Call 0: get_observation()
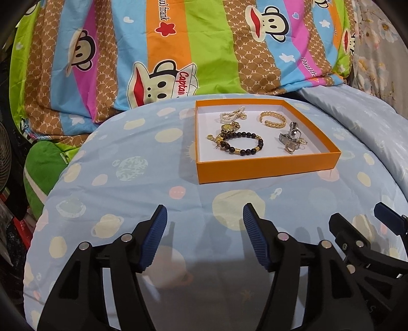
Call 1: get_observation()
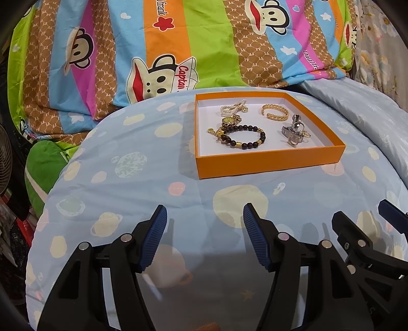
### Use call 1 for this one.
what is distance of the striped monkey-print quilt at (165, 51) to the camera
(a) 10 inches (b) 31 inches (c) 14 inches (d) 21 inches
(c) 14 inches

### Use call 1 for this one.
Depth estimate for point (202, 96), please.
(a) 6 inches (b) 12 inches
(b) 12 inches

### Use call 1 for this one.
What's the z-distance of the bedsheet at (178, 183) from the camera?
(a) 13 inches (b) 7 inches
(b) 7 inches

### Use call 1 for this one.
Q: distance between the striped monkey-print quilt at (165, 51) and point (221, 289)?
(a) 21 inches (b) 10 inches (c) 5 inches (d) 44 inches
(a) 21 inches

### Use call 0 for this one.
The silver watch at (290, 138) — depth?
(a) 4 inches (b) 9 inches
(b) 9 inches

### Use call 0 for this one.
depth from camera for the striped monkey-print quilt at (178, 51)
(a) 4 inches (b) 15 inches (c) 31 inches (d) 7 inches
(b) 15 inches

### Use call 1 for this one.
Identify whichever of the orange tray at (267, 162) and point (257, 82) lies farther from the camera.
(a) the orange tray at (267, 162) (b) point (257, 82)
(b) point (257, 82)

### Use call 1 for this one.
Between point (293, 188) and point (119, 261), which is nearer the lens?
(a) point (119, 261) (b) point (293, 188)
(a) point (119, 261)

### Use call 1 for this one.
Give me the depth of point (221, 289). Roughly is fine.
4 inches

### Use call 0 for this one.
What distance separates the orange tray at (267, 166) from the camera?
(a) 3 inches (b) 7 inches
(b) 7 inches

